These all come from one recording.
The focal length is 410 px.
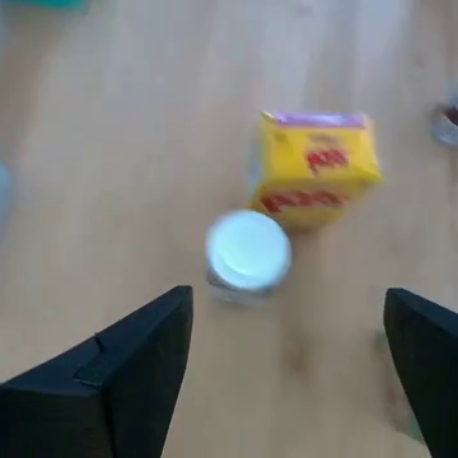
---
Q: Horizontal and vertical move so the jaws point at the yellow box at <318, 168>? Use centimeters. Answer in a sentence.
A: To aim the arm at the yellow box at <318, 168>, jog it 2.8 cm to the right and 1.1 cm up.
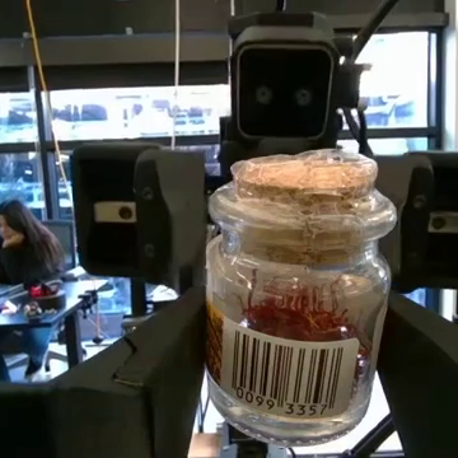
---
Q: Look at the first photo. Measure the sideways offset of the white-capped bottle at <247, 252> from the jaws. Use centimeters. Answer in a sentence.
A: Centering the tool tip on the white-capped bottle at <247, 252> calls for a sideways translation of 1.2 cm to the left.
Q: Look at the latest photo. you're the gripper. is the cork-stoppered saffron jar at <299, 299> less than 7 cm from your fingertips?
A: Yes.
